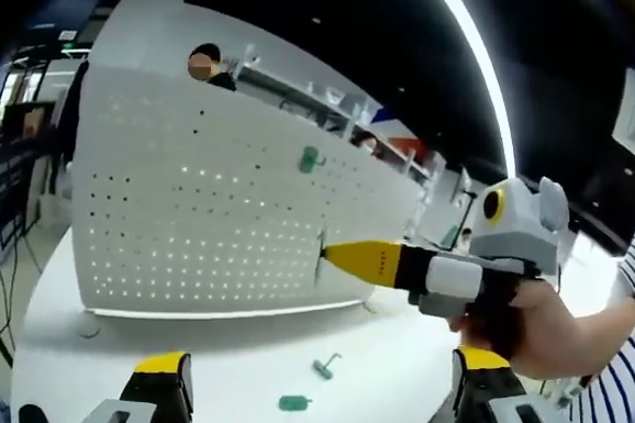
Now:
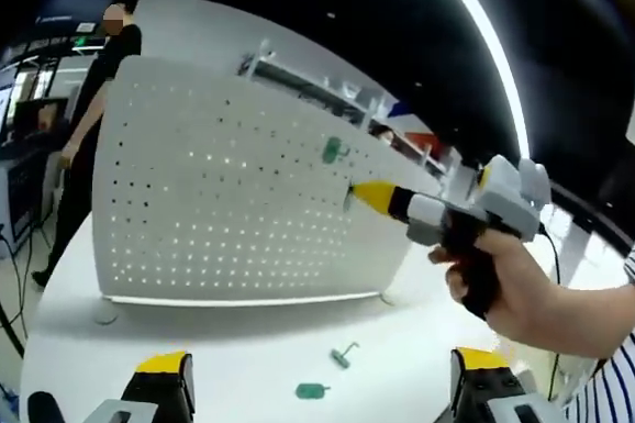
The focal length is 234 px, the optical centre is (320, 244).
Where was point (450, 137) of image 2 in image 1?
[434, 142]
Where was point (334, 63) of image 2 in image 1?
[319, 69]
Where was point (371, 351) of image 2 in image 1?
[354, 361]
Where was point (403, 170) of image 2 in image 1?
[385, 179]
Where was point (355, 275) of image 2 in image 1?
[336, 284]
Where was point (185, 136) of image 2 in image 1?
[162, 148]
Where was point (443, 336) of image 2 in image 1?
[429, 344]
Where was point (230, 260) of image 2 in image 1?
[209, 273]
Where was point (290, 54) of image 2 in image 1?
[275, 60]
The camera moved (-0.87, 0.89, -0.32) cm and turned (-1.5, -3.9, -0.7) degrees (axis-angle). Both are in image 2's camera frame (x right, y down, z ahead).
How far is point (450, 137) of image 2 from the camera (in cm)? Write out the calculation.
In image 1: (434, 142)
Lens distortion: too large to triangulate
Depth: about 398.5 cm
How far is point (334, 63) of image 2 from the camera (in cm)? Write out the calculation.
In image 1: (319, 69)
Lens distortion: too large to triangulate
Depth: about 248.8 cm
